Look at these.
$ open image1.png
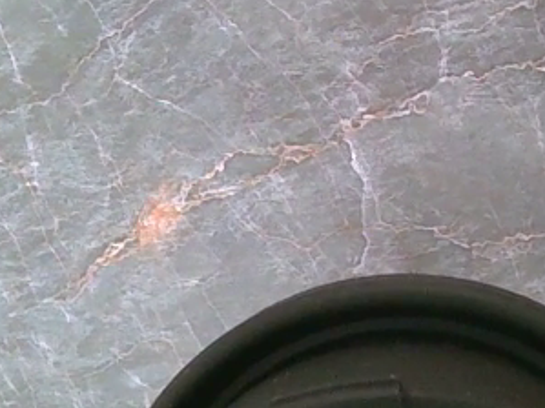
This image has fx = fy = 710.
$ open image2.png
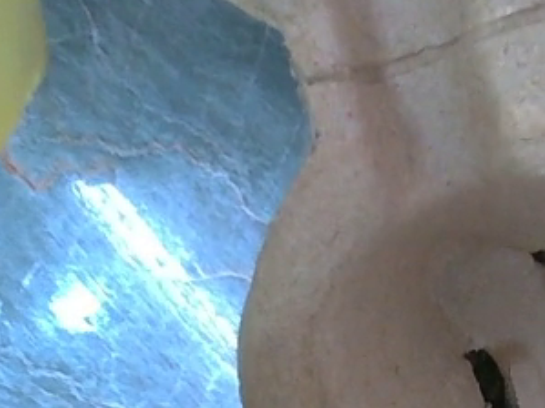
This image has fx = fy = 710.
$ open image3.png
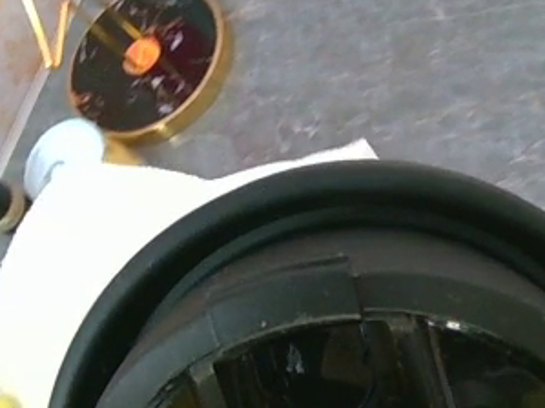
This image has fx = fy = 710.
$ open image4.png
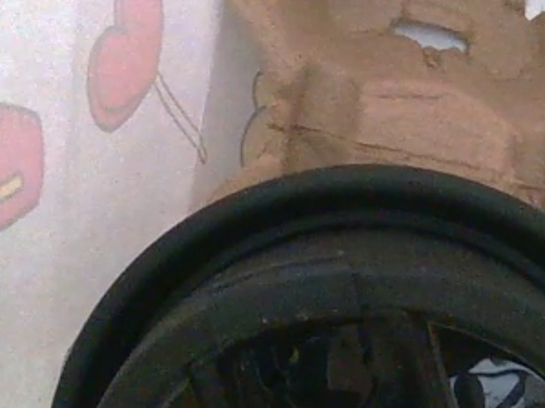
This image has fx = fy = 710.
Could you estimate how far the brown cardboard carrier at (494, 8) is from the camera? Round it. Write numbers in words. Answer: nineteen centimetres
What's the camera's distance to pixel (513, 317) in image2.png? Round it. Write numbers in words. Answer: nine centimetres
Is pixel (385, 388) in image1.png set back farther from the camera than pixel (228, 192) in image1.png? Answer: no
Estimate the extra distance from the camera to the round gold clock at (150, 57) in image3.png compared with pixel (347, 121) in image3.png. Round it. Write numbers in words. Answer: nine centimetres
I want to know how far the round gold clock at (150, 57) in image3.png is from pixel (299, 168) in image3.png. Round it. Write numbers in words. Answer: fifty-eight centimetres
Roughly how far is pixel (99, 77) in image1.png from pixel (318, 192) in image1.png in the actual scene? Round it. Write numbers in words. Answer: seven centimetres
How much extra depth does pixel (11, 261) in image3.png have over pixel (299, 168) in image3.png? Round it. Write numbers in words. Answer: seventeen centimetres
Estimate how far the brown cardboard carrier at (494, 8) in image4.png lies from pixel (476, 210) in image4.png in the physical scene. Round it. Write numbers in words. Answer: twelve centimetres
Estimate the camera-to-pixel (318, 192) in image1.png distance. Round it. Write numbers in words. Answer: twenty-one centimetres
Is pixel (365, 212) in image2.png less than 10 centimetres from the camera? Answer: yes
